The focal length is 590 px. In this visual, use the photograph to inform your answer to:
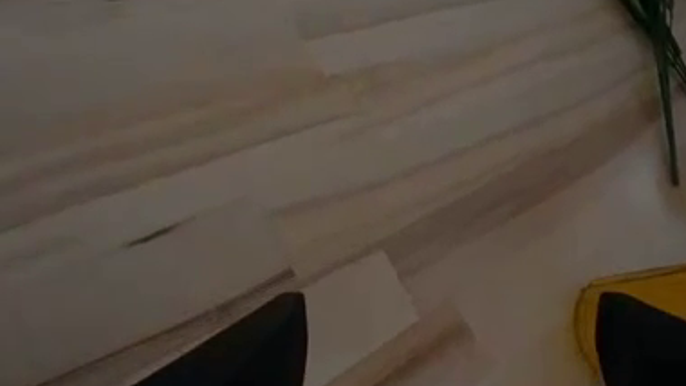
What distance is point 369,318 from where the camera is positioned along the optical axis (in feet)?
0.932

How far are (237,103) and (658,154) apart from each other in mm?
356

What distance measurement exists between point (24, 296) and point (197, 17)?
153mm

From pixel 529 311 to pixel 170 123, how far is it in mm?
222

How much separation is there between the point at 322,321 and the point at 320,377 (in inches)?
1.00

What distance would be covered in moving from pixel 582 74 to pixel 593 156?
7.2cm

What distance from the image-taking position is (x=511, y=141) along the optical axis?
1.245 ft

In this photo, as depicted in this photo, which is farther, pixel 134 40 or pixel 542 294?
pixel 542 294

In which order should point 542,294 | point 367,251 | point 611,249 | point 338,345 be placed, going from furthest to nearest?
point 611,249 → point 542,294 → point 367,251 → point 338,345

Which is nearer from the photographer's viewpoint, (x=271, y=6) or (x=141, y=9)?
(x=141, y=9)

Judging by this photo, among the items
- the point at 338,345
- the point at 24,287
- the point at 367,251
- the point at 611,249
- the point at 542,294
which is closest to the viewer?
the point at 24,287

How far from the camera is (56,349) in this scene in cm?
22.0

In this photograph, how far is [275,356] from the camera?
8.7 centimetres

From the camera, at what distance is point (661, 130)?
479mm

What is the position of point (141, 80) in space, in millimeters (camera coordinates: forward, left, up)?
(273, 89, 50)

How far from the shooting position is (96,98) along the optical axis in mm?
261

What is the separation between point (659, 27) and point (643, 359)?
1.718 feet

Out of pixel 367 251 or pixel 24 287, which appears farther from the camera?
pixel 367 251

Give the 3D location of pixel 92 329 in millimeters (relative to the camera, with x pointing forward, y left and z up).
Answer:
(228, 94, -52)

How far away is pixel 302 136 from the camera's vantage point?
0.303 m

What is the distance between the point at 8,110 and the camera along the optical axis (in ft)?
0.796

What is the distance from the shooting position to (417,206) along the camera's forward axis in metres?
0.323

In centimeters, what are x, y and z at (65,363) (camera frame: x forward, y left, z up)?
(22.0, 10.0, -6.2)
